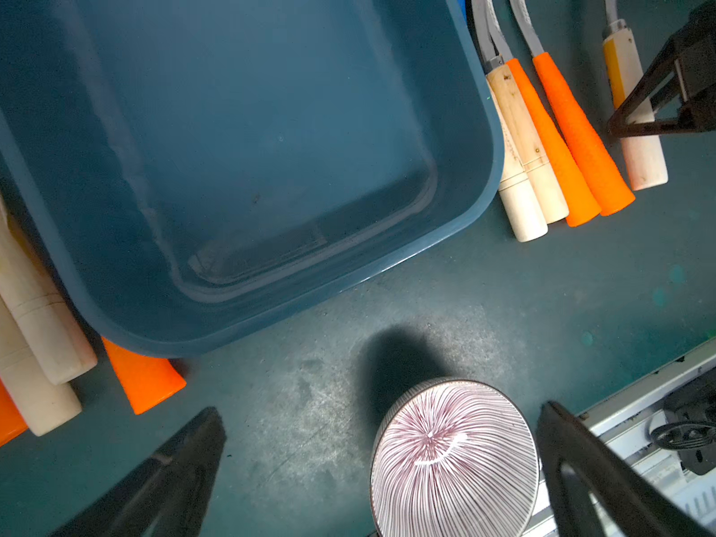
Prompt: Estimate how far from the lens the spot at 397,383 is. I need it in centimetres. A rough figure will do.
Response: 24cm

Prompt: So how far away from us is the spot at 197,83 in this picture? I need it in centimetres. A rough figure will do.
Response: 22cm

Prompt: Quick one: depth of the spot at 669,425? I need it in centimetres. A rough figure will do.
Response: 26cm

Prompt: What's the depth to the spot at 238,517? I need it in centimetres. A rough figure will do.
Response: 23cm

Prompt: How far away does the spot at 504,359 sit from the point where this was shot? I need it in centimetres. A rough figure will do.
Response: 26cm

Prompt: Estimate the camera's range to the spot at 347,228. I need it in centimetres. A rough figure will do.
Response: 23cm

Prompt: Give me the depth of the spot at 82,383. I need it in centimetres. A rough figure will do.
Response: 22cm

